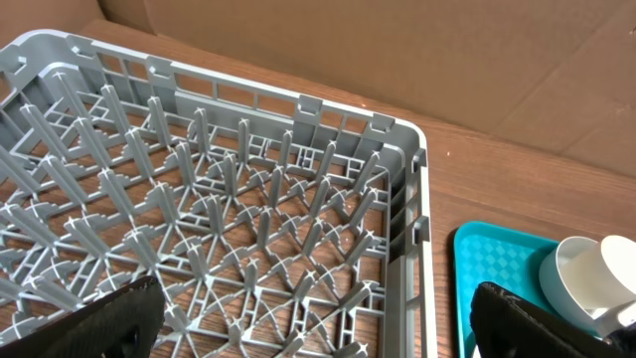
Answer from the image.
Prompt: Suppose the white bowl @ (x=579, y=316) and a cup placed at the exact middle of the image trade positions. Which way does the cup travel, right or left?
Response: right

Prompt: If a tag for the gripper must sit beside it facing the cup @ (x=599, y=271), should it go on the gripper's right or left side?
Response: right

